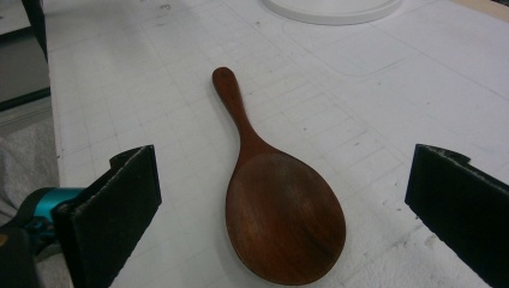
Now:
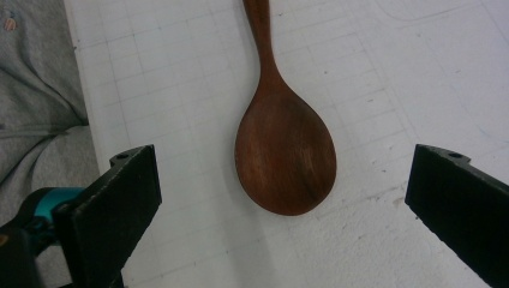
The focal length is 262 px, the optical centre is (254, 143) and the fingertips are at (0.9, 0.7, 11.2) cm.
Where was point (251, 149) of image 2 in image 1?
[244, 215]
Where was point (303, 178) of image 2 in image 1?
[310, 235]
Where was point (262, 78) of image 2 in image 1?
[243, 143]
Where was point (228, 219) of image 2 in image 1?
out of view
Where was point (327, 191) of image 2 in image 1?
[341, 243]
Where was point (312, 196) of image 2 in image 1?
[326, 253]
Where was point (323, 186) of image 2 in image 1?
[335, 239]
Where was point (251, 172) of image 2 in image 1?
[248, 240]
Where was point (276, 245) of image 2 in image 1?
out of view
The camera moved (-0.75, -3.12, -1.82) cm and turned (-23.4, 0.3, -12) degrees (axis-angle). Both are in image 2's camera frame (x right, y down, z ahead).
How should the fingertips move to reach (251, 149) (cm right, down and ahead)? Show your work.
In image 1: (244, 215)
Lens distortion: small
Corrected for the turn = (244, 215) rotated by (23.4, -0.3, 12) degrees = (240, 103)
Parallax in y = 103 - 149 = -46 px
Pixels from centre = 103 - 143 = -40 px
Depth = (focal length × move down - pixels from centre × move ahead) / parallax = (262 × (-3.12) - (-40) × (-1.82)) / (-46) = (-817.44 - 72.8) / (-46) = -890.24 / (-46) = 19.4 cm
Right of the camera = (x - centre x) × depth / focal length = (251 - 254) × 19.4 / 262 = -0.2 cm
Down from the camera = (y - centre y) × depth / focal length = (149 - 143) × 19.4 / 262 = 0.4 cm
From the fingertips = (right, down, depth) - fingertips = (-0.2, 0.4, 19.4) - (0.9, 0.7, 11.2) = (-1.1, -0.3, 8.2) cm
Between the fingers? no
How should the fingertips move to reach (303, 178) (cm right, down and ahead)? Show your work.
In image 1: (310, 235)
Lens distortion: small
Corrected for the turn = (310, 235) rotated by (23.4, -0.3, 12) degrees = (297, 134)
Parallax in y = 134 - 178 = -44 px
Pixels from centre = 134 - 143 = -9 px
Depth = (focal length × move down - pixels from centre × move ahead) / parallax = (262 × (-3.12) - (-9) × (-1.82)) / (-44) = (-817.44 - 16.38) / (-44) = -833.82 / (-44) = 19.0 cm
Right of the camera = (x - centre x) × depth / focal length = (303 - 254) × 19.0 / 262 = 3.6 cm
Down from the camera = (y - centre y) × depth / focal length = (178 - 143) × 19.0 / 262 = 2.5 cm
From the fingertips = (right, down, depth) - fingertips = (3.6, 2.5, 19.0) - (0.9, 0.7, 11.2) = (2.7, 1.8, 7.8) cm
Between the fingers? no
